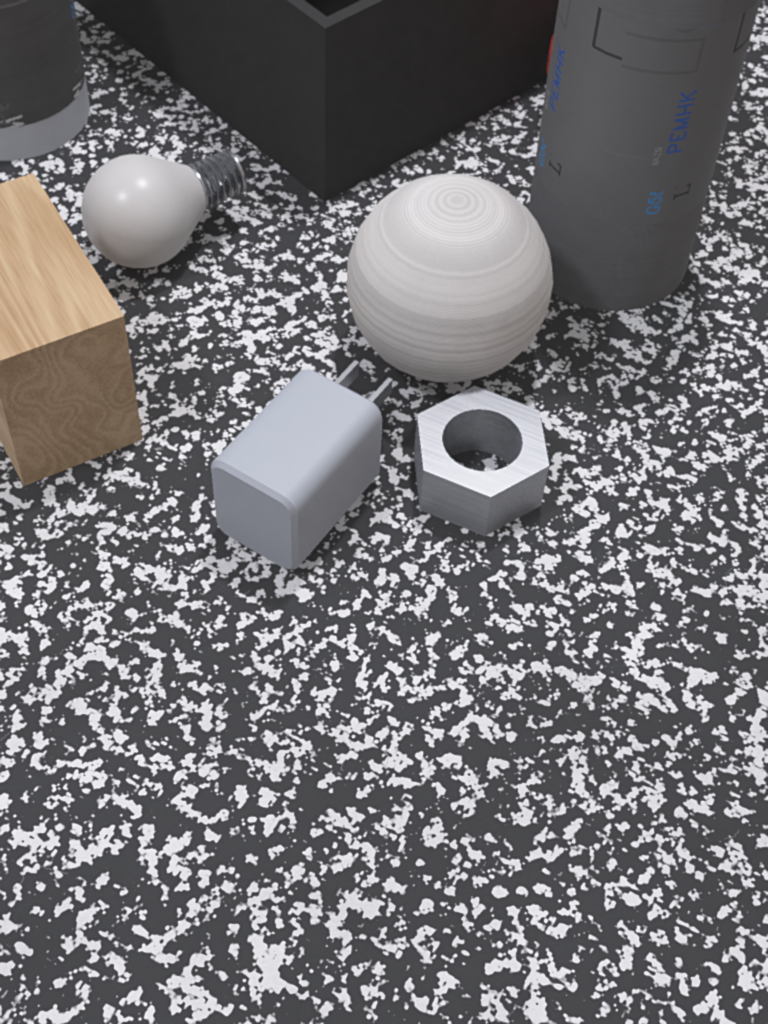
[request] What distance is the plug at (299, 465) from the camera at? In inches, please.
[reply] 16.5 inches
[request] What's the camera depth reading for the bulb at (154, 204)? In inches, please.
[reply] 19.2 inches
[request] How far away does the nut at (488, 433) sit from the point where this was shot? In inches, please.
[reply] 18.2 inches
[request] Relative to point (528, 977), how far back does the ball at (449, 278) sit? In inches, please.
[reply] 2.7 inches
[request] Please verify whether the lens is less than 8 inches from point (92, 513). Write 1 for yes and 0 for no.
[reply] 0
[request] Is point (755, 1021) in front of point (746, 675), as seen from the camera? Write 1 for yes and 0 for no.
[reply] 1
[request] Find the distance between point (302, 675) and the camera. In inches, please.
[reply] 16.5 inches
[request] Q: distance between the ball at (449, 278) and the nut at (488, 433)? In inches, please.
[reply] 2.1 inches
